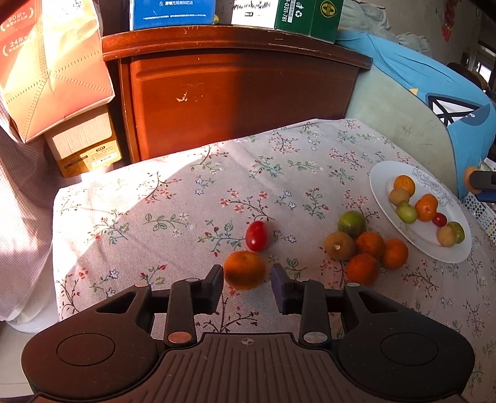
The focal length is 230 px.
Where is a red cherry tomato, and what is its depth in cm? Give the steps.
Location: (257, 235)
Edge pixels: (245, 234), (269, 238)
Apparent size = sqrt((269 - 245)^2 + (238 - 234)^2) = 24 px
Actual size ≈ 2.1 cm
Depth = focal length * actual size / apparent size = 230 * 2.1 / 24 = 20.1 cm
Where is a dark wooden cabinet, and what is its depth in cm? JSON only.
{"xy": [242, 98], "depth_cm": 30.8}
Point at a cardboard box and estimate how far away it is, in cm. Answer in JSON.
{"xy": [83, 145], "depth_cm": 31.4}
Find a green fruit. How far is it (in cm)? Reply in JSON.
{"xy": [351, 220], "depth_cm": 21.9}
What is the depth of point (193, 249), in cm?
20.0
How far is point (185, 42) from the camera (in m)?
0.196
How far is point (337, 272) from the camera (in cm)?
20.1
